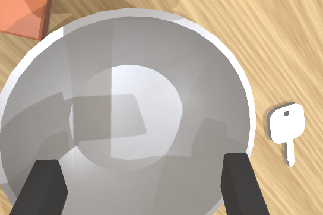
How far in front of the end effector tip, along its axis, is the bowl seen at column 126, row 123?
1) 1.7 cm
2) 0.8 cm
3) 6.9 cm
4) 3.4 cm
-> 4
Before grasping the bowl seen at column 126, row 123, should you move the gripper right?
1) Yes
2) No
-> 2
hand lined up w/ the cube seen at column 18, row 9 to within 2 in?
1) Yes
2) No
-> 2
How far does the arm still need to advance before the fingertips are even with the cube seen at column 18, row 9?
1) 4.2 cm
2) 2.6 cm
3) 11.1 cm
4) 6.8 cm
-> 2
